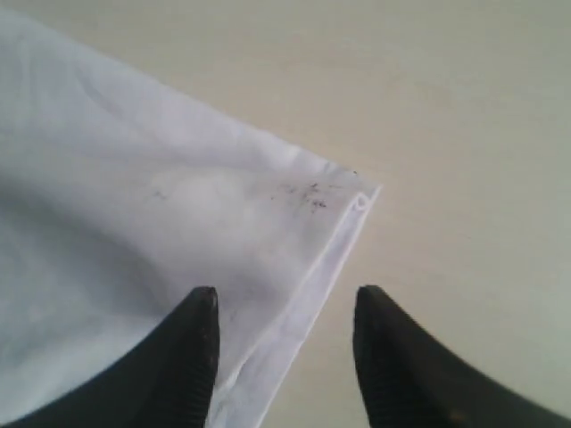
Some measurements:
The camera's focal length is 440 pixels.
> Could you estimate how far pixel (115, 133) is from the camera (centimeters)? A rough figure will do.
around 22 cm
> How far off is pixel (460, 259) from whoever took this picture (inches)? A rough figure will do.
around 8 in
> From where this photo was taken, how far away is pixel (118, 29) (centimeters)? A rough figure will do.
around 22 cm
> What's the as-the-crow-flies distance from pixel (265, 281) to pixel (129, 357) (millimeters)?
around 136 mm
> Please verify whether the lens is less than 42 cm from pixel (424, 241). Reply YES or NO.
YES
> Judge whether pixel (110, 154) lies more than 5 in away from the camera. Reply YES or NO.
YES
